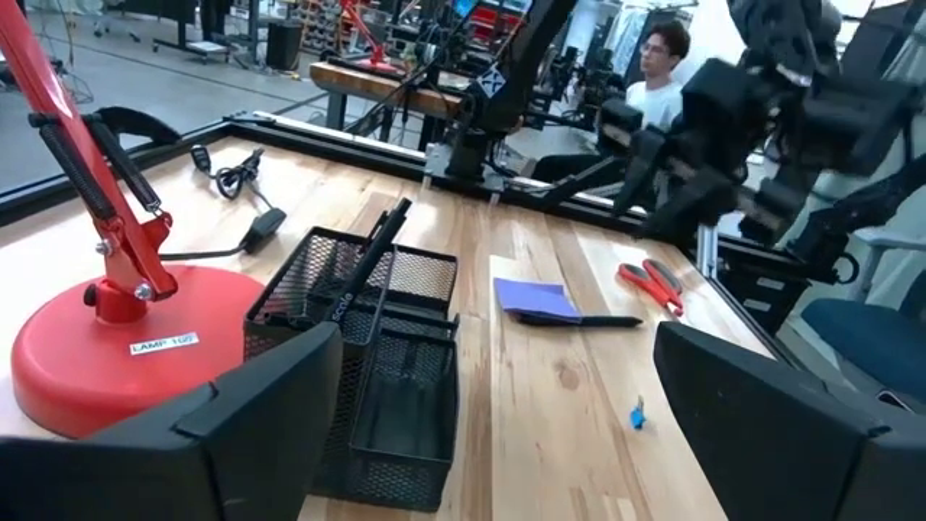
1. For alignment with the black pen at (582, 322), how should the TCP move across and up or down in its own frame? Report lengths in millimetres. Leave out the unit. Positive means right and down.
102, 155
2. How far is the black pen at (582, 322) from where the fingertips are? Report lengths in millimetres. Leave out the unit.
367
